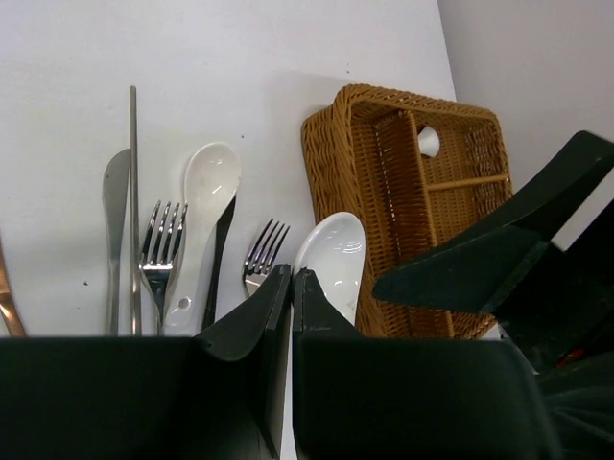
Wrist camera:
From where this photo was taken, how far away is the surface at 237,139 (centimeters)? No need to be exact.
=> 32 cm
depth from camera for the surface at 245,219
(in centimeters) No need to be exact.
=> 31 cm
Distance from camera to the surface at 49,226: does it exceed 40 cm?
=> No
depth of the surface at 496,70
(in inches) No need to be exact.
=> 26 in
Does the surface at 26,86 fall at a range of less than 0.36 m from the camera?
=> Yes
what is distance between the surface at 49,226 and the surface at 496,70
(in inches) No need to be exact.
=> 28 in
